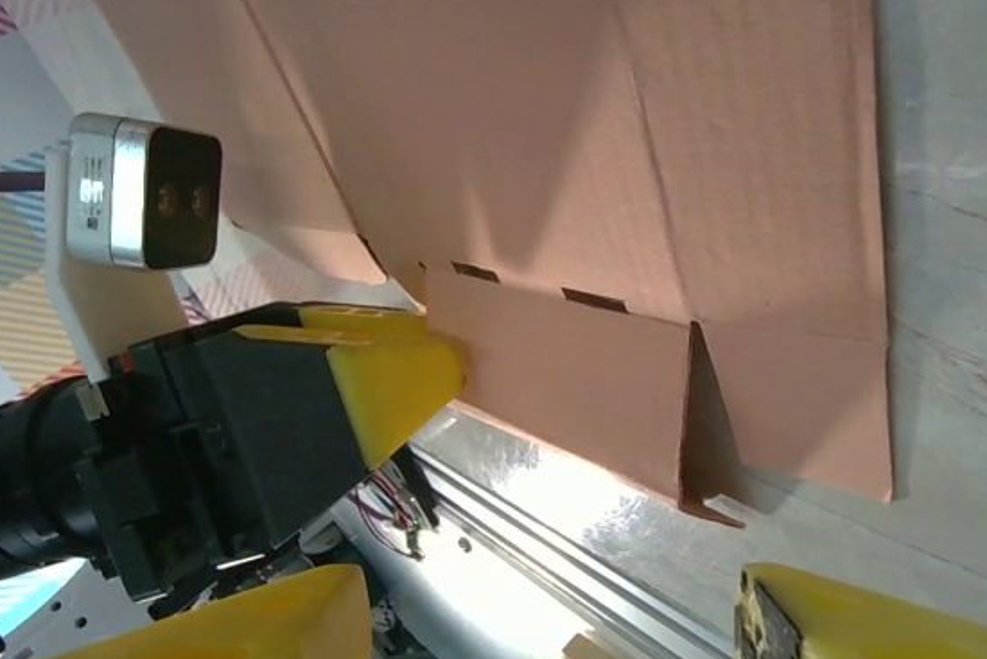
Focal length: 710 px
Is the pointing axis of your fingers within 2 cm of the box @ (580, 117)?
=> No.
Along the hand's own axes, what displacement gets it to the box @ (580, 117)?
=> Right by 0.7 cm, up by 4.8 cm, forward by 8.6 cm.
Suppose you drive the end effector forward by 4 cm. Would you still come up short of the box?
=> Yes.
